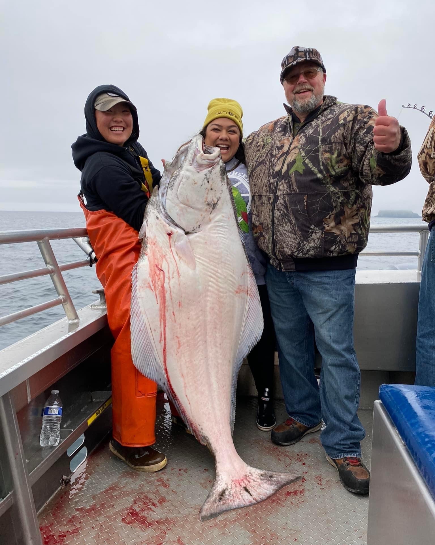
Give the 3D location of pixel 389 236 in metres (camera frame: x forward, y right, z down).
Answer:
(18.50, 7.74, -1.62)

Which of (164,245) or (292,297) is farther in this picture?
(292,297)

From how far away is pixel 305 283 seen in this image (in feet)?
8.13

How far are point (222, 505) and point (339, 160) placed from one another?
1911 millimetres

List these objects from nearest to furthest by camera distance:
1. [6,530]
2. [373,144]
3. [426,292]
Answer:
[6,530] → [373,144] → [426,292]

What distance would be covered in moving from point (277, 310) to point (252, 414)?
0.92m

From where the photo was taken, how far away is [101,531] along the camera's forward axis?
78.4 inches

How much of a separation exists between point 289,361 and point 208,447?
865 mm

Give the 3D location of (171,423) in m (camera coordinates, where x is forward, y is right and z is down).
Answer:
(2.97, -0.33, 1.09)

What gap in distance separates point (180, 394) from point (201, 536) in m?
0.66

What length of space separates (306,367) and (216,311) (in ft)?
3.18

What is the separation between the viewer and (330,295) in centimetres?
241

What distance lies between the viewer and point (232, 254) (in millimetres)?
2203

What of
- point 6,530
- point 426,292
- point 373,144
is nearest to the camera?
point 6,530

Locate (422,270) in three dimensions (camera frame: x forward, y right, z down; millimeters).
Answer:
(2584, 1288, -14)

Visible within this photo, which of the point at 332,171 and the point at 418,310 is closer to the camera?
the point at 332,171

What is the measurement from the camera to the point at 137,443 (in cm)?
239

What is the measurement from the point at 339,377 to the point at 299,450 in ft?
2.02

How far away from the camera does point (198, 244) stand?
7.04ft

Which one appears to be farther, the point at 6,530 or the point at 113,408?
the point at 113,408

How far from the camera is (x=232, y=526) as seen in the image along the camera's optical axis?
2006 mm

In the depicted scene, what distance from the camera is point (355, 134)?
225 centimetres

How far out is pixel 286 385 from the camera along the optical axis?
285 centimetres
